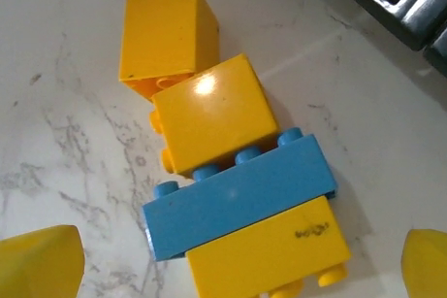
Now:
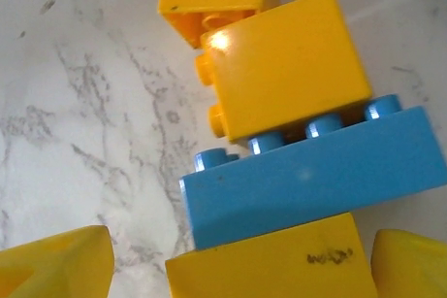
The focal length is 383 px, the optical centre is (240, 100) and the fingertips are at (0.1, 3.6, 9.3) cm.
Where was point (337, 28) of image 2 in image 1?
[251, 82]
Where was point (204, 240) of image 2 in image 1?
[160, 253]
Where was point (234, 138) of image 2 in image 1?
[180, 172]
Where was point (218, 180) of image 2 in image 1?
[169, 205]
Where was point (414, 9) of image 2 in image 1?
[322, 58]
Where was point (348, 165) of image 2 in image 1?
[262, 183]
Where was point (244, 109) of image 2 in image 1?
[186, 149]
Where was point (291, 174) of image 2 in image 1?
[221, 195]
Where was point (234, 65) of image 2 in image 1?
[177, 116]
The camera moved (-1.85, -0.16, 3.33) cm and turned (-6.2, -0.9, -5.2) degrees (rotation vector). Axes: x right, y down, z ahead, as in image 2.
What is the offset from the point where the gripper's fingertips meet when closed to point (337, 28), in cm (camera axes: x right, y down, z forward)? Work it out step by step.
In image 1: (251, 82)
Lens distortion: small
With the camera's turn undone = (251, 82) rotated by (6.2, 0.9, 5.2) degrees = (261, 41)
Disparity in x = 261 − 337 = -76 px
Pixels from centre = 261 − 240 = 21 px
Depth = (focal length × move right − pixels from centre × move ahead) / disparity = (383 × (-1.85) − 21 × 3.33) / (-76) = (-708.55 − 69.93) / (-76) = -778.48 / (-76) = 10.2 cm
Right of the camera = (x − centre x) × depth / focal length = (337 − 240) × 10.2 / 383 = 2.6 cm
Down from the camera = (y − centre y) × depth / focal length = (28 − 100) × 10.2 / 383 = -1.9 cm
Offset = (right, down, depth) − fingertips = (2.6, -1.9, 10.2) − (0.1, 3.6, 9.3) = (2.5, -5.5, 0.9) cm
Would the fingertips close on that exact spot? no
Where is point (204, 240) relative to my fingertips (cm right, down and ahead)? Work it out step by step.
In image 1: (160, 253)
Lens distortion: small
With the camera's turn undone = (160, 253) rotated by (6.2, 0.9, 5.2) degrees = (158, 199)
Disparity in x = 158 − 204 = -46 px
Pixels from centre = 158 − 240 = -82 px
Depth = (focal length × move right − pixels from centre × move ahead) / disparity = (383 × (-1.85) − (-82) × 3.33) / (-46) = (-708.55 − (-273.06)) / (-46) = -435.49 / (-46) = 9.5 cm
Right of the camera = (x − centre x) × depth / focal length = (204 − 240) × 9.5 / 383 = -0.9 cm
Down from the camera = (y − centre y) × depth / focal length = (240 − 100) × 9.5 / 383 = 3.5 cm
Offset = (right, down, depth) − fingertips = (-0.9, 3.5, 9.5) − (0.1, 3.6, 9.3) = (-1.0, -0.1, 0.2) cm
Would the fingertips close on that exact spot? yes
